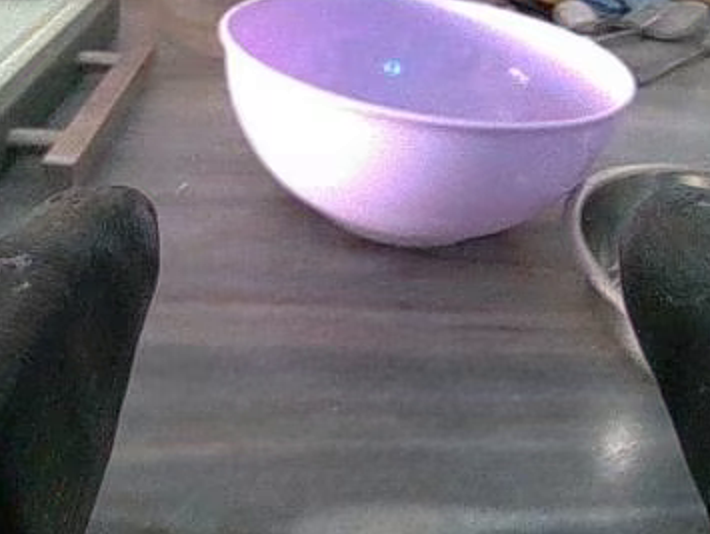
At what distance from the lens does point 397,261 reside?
273 mm

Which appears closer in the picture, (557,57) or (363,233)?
(363,233)

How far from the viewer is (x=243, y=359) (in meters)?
0.226

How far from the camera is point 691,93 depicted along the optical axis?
1.513ft

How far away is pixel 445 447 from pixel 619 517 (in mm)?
43

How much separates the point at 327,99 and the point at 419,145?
0.028m

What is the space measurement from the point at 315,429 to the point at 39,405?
148 mm

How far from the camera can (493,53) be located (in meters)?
0.318

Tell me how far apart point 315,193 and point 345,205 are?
1.0 cm

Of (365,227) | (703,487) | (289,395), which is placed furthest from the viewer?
(365,227)

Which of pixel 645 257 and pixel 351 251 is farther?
pixel 351 251

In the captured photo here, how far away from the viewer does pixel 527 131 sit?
0.714 feet

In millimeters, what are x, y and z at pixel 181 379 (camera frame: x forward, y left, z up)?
(217, 46, -29)

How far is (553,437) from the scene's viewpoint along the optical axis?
0.216 meters

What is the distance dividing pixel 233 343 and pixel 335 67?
0.444ft

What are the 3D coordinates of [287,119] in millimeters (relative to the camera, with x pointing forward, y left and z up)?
(231, 20, 42)

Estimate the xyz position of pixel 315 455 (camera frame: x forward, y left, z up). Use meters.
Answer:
(0.202, 0.010, -0.045)

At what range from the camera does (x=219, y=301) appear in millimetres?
246

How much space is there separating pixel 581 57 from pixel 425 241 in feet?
0.315

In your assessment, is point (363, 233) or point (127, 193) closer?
point (127, 193)

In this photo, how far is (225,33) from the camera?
0.835ft

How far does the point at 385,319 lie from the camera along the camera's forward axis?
0.814ft

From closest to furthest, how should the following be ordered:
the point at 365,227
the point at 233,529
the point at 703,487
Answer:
1. the point at 703,487
2. the point at 233,529
3. the point at 365,227
